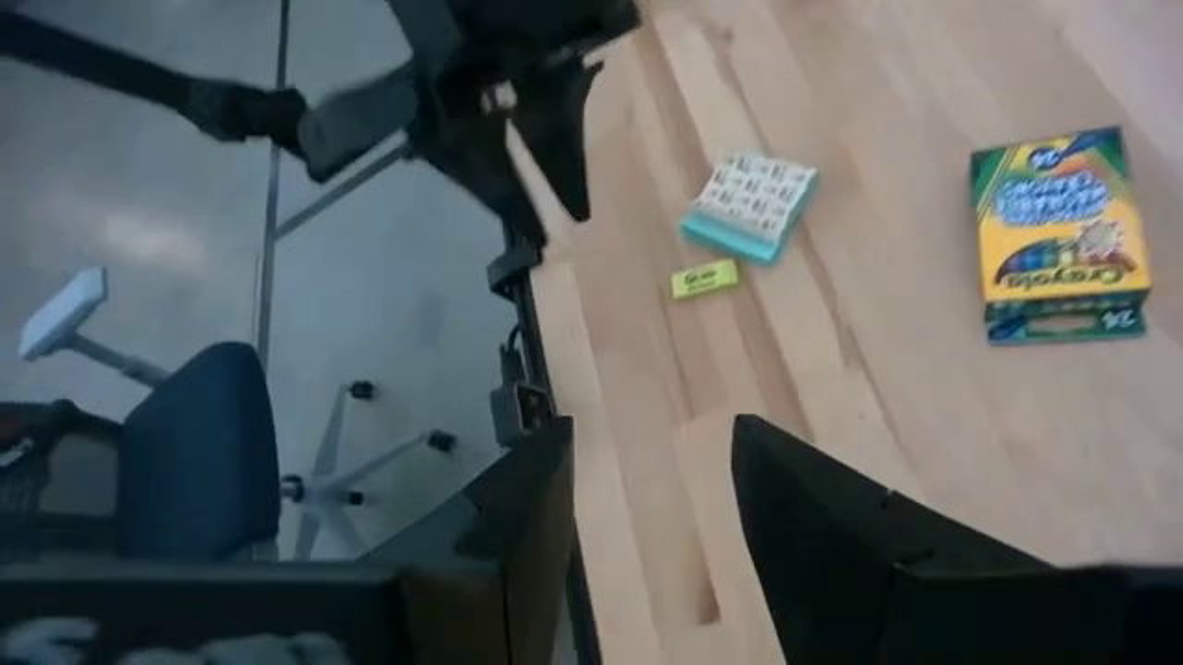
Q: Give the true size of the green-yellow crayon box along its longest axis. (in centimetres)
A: 11.4
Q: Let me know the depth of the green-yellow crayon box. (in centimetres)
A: 32.5
